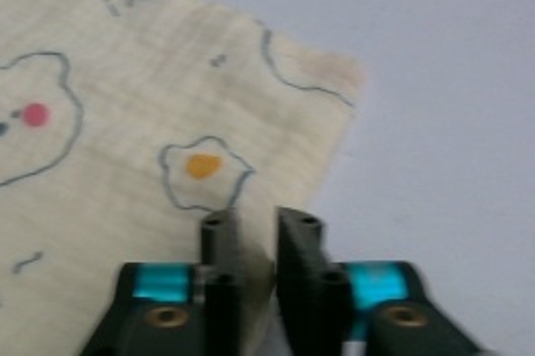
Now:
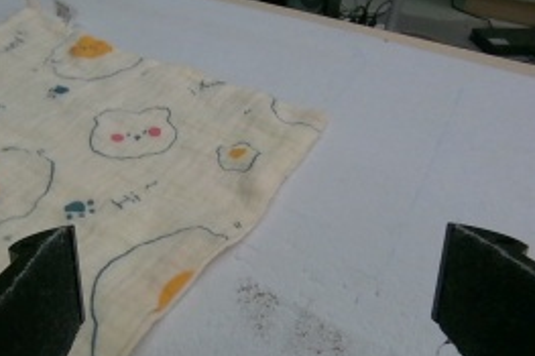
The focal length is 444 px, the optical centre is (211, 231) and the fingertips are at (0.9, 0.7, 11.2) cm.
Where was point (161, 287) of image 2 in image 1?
out of view
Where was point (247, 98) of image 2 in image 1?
[216, 28]
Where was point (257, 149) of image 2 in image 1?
[241, 157]
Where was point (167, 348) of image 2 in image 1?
out of view
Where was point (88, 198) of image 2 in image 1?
out of view
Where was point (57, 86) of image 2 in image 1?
out of view
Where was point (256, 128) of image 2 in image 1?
[236, 103]
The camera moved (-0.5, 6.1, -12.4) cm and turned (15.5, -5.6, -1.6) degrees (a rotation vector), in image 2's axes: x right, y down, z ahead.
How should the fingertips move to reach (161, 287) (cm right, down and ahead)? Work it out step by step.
Match in image 1: out of view, so can't triangulate
Estimated depth ≈ 18.7 cm
Right of the camera = (x - centre x) × depth / focal length = (161 - 211) × 18.7 / 444 = -2.1 cm
Down from the camera = (y - centre y) × depth / focal length = (287 - 231) × 18.7 / 444 = 2.4 cm
Offset = (right, down, depth) - fingertips = (-2.1, 2.4, 18.7) - (0.9, 0.7, 11.2) = (-3.0, 1.7, 7.5) cm
Is that point where the fingertips would close? no
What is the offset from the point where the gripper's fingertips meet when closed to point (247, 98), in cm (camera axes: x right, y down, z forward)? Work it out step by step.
Match in image 1: (216, 28)
Lens distortion: small
Without the rotation = (216, 28) rotated by (-15.5, 5.6, 1.6) degrees = (261, 160)
Parallax in y = 160 - 98 = 62 px
Pixels from centre = 160 - 231 = -71 px
Depth = (focal length × move down - pixels from centre × move ahead) / parallax = (444 × 6.1 - (-71) × (-12.4)) / 62 = (2708.4 - 880.4) / 62 = 1828 / 62 = 29.5 cm
Right of the camera = (x - centre x) × depth / focal length = (247 - 211) × 29.5 / 444 = 2.4 cm
Down from the camera = (y - centre y) × depth / focal length = (98 - 231) × 29.5 / 444 = -8.8 cm
Offset = (right, down, depth) - fingertips = (2.4, -8.8, 29.5) - (0.9, 0.7, 11.2) = (1.5, -9.5, 18.3) cm
Is that point where the fingertips would close? no
